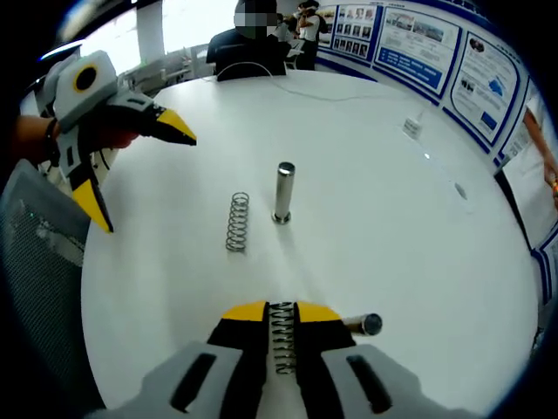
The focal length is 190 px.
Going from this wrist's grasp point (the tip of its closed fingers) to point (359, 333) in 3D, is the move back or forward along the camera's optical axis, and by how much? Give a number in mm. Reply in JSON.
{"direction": "back", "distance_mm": 59}

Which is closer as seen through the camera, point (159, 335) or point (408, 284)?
point (159, 335)

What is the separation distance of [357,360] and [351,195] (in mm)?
165

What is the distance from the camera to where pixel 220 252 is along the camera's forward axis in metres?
0.141

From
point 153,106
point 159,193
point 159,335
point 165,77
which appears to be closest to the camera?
point 159,335

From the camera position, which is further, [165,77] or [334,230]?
[165,77]

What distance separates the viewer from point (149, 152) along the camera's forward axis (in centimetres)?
21.5

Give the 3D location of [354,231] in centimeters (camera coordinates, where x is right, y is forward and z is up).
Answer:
(6.7, 16.1, -1.6)

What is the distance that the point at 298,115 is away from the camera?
11.26 inches

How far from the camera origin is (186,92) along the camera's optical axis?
1.259ft

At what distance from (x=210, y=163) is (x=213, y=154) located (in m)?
0.017

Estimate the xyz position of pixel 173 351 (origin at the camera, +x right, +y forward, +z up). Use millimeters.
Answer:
(-81, 90, -102)

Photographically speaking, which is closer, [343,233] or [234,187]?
[343,233]

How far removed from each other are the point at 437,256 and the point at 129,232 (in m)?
0.334

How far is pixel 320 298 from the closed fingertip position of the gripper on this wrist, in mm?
25

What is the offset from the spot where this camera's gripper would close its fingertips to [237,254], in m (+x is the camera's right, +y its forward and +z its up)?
(-0.040, 0.016, 0.030)

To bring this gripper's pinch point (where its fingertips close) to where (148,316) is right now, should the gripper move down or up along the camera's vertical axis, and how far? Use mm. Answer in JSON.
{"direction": "down", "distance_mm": 20}

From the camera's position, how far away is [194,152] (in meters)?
0.214

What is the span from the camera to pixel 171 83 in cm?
245.1

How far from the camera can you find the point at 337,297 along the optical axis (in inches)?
4.99

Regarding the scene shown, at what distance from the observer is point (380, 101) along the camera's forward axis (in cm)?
42.8

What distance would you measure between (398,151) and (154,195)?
36.6 cm

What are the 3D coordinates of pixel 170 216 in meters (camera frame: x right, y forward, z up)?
(-0.109, 0.157, -0.001)

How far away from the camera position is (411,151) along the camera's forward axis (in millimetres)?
267

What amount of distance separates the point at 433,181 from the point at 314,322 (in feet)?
0.983

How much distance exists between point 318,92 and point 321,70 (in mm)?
3764

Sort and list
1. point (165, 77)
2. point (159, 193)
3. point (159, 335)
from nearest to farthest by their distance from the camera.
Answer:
point (159, 335)
point (159, 193)
point (165, 77)
